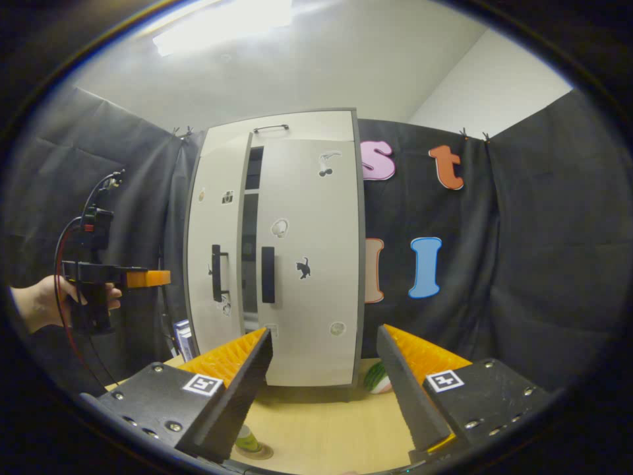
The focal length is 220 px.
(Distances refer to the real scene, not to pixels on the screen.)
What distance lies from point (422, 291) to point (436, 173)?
0.673 meters

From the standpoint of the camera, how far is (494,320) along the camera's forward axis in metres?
0.756

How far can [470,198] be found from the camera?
0.883 metres

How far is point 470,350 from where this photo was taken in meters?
0.841

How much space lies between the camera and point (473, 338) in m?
0.846

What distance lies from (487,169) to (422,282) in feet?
2.758

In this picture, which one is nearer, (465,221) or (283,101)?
(465,221)

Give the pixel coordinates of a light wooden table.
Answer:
[321,443]

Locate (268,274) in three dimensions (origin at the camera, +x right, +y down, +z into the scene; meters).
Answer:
(-0.114, 0.099, 0.480)

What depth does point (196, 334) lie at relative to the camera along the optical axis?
52.7cm

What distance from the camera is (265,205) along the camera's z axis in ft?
1.747

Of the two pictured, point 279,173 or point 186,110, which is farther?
point 186,110

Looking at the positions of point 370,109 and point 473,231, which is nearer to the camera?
point 473,231

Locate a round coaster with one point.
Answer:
[260,452]

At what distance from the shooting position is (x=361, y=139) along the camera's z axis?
3.079 feet

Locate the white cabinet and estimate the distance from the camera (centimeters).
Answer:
(307, 356), 49.7 centimeters

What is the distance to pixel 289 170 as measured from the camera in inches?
21.16

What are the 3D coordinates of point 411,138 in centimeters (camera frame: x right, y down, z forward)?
(49.8, -59.6, 92.4)

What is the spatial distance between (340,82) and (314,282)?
2.121 meters

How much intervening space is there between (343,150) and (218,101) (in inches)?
80.69
